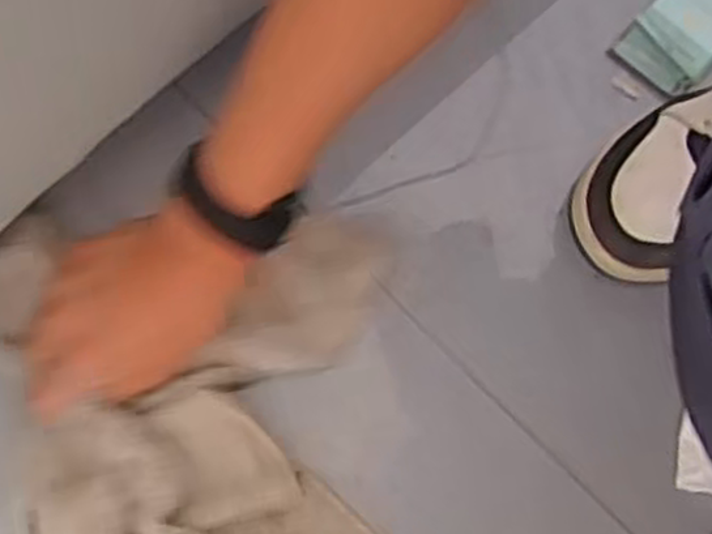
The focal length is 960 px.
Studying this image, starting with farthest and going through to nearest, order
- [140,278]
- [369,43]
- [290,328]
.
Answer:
1. [290,328]
2. [140,278]
3. [369,43]

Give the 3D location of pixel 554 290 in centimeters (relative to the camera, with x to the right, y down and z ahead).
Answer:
(12.4, 1.4, 60.7)

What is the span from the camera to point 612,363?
0.597m

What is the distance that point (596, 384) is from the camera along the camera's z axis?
593 mm

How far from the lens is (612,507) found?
1.879 ft

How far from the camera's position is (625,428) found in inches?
23.06

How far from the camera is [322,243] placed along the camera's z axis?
599 mm

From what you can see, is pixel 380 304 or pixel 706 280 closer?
pixel 706 280

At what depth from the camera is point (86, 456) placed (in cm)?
52.7

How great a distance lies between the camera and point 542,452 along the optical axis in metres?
0.582

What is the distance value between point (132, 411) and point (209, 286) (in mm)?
97

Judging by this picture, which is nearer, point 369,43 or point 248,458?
point 369,43

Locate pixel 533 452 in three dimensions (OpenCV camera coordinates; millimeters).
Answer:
(107, 112, 590)

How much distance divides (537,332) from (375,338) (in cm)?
10.1

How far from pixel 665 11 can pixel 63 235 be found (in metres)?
0.429

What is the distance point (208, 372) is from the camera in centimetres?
55.2

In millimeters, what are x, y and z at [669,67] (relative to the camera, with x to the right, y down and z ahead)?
(209, -134, 644)

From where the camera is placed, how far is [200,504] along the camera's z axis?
1.761 ft

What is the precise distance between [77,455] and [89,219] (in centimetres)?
15.5

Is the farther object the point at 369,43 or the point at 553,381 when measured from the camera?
the point at 553,381

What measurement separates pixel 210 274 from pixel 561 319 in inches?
9.03

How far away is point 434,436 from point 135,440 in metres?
0.186

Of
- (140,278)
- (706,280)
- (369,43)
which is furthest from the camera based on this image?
(140,278)
